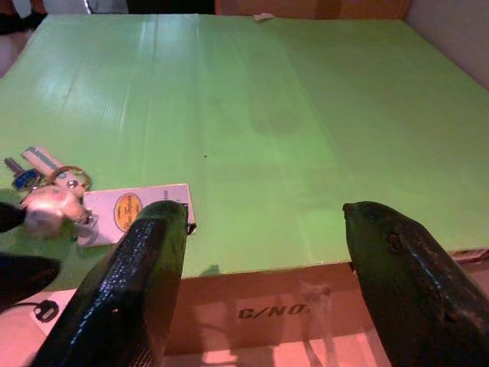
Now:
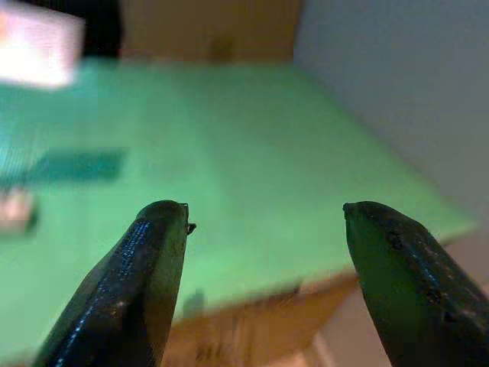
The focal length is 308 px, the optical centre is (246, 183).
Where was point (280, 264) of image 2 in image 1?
hidden
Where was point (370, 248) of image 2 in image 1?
on the gripper
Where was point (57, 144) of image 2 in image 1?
[175, 90]
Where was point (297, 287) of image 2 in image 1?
hidden
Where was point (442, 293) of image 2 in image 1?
on the gripper
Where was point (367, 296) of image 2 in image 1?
on the gripper
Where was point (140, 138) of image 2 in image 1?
[251, 89]
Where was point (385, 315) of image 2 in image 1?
on the gripper
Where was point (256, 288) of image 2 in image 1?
hidden
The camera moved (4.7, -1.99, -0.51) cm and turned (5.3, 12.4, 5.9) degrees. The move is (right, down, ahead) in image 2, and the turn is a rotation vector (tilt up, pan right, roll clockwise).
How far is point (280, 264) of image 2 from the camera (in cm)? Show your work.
Match in image 1: hidden, so can't triangulate
Estimated depth ≈ 27.2 cm
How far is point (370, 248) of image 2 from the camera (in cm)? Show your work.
Match in image 1: it moves with the camera, so can't triangulate
Estimated depth ≈ 8.5 cm
